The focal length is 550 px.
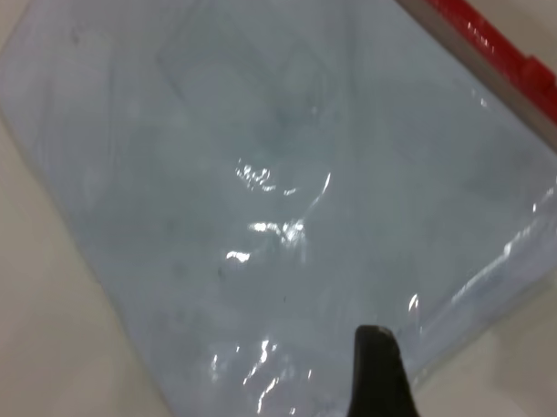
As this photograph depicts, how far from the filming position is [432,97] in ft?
0.698

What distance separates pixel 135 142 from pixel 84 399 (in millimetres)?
156

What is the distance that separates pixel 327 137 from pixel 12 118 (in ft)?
0.766

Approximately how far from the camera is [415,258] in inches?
8.54

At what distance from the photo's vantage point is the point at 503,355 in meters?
0.203

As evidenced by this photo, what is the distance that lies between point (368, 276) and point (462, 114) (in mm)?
73

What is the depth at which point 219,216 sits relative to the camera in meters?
0.267

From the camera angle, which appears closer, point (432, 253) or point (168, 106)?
point (432, 253)

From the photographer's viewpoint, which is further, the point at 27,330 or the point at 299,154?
the point at 27,330

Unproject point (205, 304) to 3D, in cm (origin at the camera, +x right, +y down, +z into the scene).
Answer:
(-3.6, 4.7, 27.2)

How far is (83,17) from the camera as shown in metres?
0.322

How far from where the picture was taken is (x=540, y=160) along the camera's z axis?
19.5cm

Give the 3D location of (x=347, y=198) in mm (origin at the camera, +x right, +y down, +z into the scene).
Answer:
(29, -4, 231)

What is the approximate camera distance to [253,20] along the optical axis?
25.4cm

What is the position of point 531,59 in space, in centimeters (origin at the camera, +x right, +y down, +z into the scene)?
(8.9, -5.2, 19.8)

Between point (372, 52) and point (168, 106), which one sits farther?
point (168, 106)

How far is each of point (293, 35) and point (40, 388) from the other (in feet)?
0.873

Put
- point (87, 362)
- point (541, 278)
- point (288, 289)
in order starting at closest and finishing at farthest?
point (541, 278), point (288, 289), point (87, 362)

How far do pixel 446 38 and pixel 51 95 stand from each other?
0.780 ft

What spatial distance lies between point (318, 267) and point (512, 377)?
0.276 ft

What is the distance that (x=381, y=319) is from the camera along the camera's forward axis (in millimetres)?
225

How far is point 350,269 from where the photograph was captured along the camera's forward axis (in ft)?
0.758

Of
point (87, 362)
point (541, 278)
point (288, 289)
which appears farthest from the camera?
point (87, 362)
